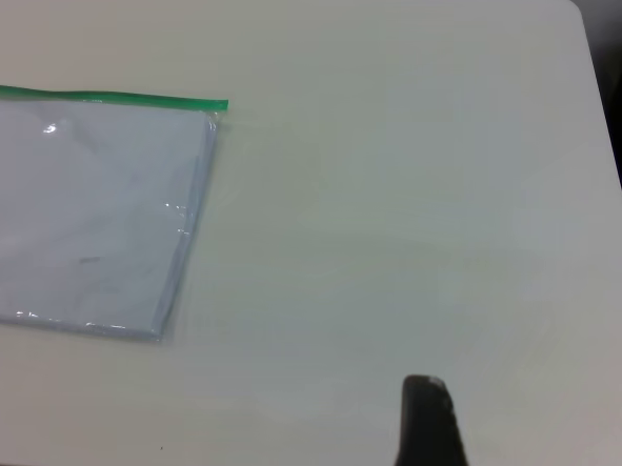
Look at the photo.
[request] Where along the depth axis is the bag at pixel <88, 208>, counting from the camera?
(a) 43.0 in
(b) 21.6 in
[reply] b
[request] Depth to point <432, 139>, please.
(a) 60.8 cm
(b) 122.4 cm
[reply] a
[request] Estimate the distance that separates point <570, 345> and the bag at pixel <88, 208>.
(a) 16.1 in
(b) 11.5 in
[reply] a
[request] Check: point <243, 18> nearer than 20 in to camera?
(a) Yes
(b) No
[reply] b
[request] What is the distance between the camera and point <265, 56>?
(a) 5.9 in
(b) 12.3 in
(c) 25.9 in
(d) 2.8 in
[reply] c
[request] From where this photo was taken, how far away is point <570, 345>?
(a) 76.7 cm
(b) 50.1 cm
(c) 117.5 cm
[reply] b
